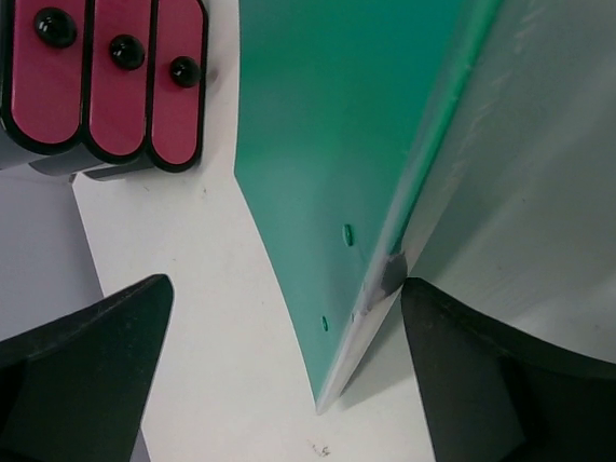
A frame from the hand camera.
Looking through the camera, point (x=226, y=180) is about 41.9 centimeters away.
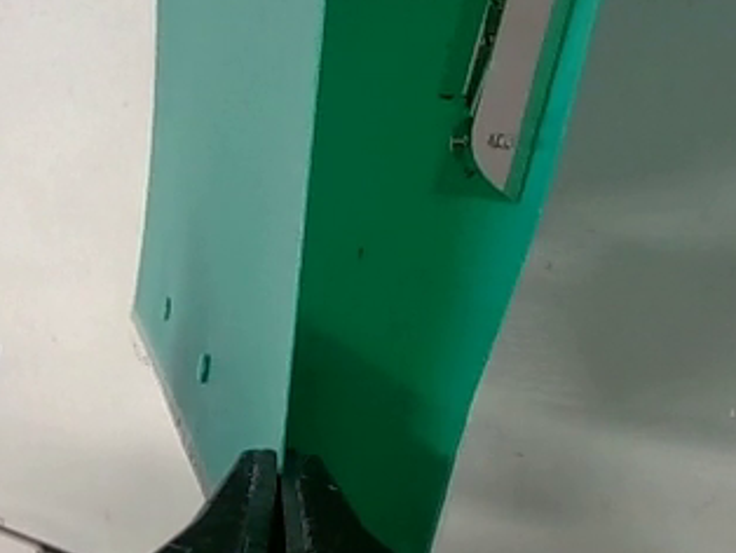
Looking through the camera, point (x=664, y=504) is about 32.0 centimeters away.
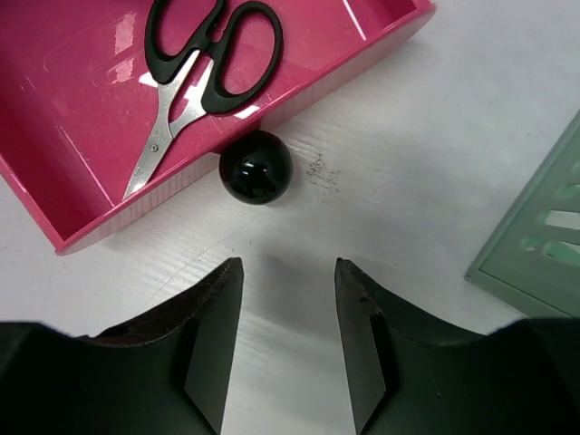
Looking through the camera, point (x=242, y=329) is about 18.0 centimeters away.
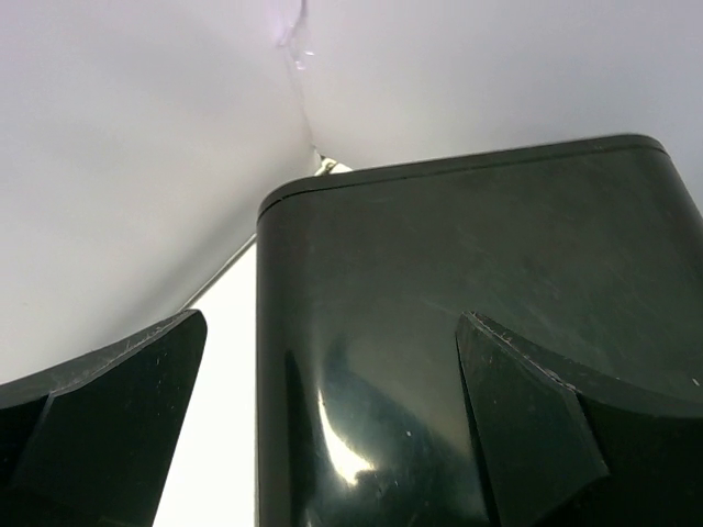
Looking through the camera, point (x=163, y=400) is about 11.6 centimeters away.
